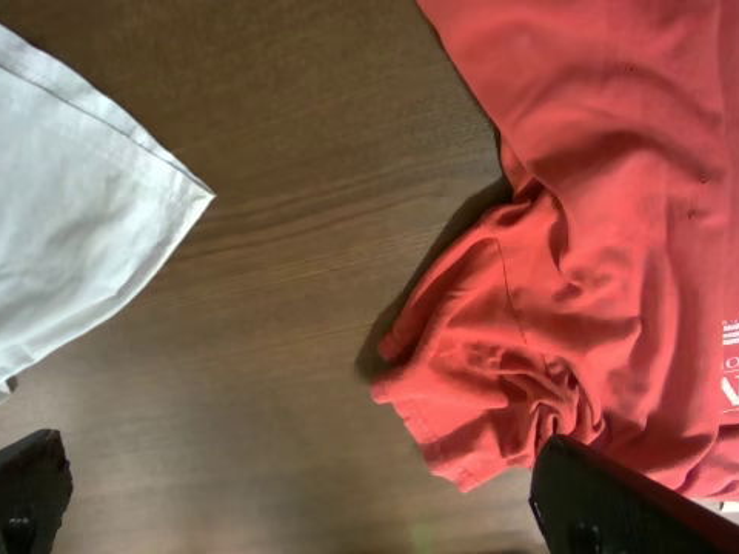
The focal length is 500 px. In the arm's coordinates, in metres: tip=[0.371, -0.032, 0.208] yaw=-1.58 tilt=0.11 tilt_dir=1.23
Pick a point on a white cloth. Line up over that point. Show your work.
White cloth: pixel (8, 206)
Spot straight below the gripper: (340, 194)
Gap right in the image ≈ -0.217 m
Gap up in the image ≈ -0.016 m
Image right, in the arm's axes = (cos(yaw), sin(yaw)) = (cos(-1.58), sin(-1.58)) = (-0.009, -1.000)
Image up, in the arm's axes = (-sin(yaw), cos(yaw)) = (1.000, -0.009)
Move = gap right * image right + gap up * image up = -0.217 * (-0.009, -1.000) + (-0.016) * (1.000, -0.009) = (-0.014, 0.217) m
New position = tip + move = (0.371, -0.032) + (-0.014, 0.217) = (0.357, 0.185) m
Distance to move = sqrt((-0.014)^2 + 0.217^2) = 0.217 m
Lined up to begin with (within 0.02 m)? 0.217 >= 0.02, so no
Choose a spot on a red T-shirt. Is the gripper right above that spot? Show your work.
Red T-shirt: pixel (593, 325)
Spot straight below the gripper: (340, 194)
Gap right in the image ≈ 0.156 m
Gap up in the image ≈ -0.073 m
Image right, in the arm's axes = (cos(yaw), sin(yaw)) = (cos(-1.58), sin(-1.58)) = (-0.009, -1.000)
Image up, in the arm's axes = (-sin(yaw), cos(yaw)) = (1.000, -0.009)
Move = gap right * image right + gap up * image up = 0.156 * (-0.009, -1.000) + (-0.073) * (1.000, -0.009) = (-0.074, -0.155) m
New position = tip + move = (0.371, -0.032) + (-0.074, -0.155) = (0.297, -0.187) m
Distance to move = sqrt((-0.074)^2 + (-0.155)^2) = 0.172 m
Lined up (within 0.02 m)? 0.172 >= 0.02, so no
